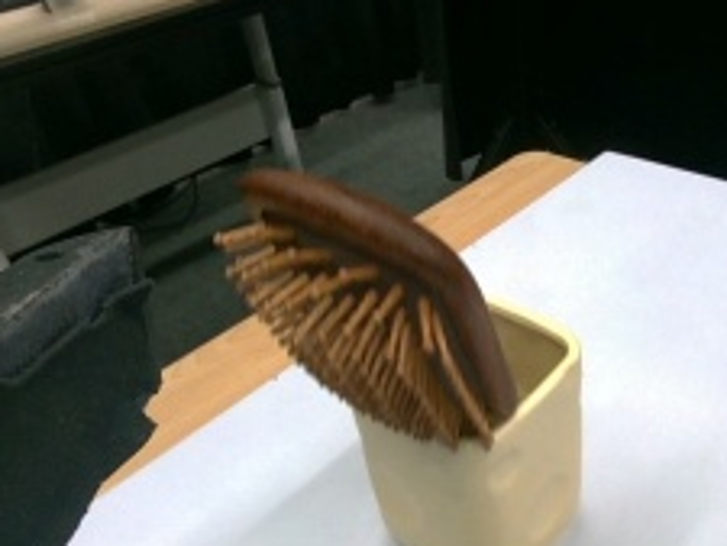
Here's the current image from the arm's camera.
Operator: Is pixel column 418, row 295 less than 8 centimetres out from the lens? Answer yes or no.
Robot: no
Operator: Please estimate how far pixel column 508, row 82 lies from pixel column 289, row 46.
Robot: 103.2 centimetres
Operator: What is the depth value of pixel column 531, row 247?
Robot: 55.6 centimetres
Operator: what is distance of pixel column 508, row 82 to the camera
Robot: 147.4 centimetres
